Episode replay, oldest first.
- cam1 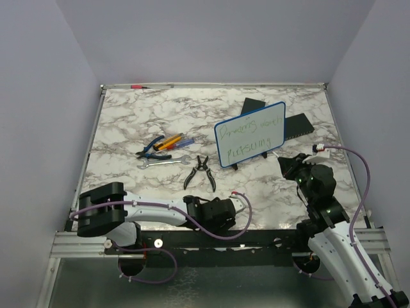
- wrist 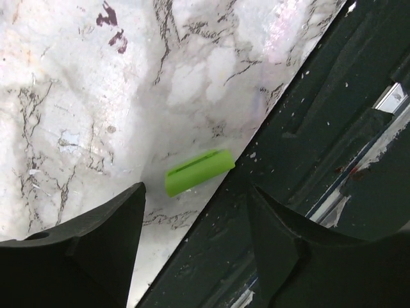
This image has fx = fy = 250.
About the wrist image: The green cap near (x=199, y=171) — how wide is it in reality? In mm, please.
About 14 mm.
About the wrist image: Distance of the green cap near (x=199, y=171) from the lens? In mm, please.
About 143 mm.
